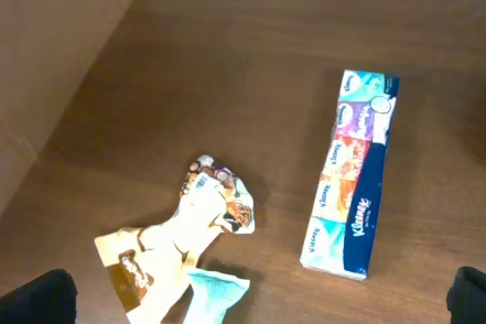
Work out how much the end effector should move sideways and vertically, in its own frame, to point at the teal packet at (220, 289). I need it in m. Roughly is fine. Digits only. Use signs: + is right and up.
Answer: -0.07, -0.24
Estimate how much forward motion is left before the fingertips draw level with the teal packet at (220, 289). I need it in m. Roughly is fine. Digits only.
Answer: 0.24
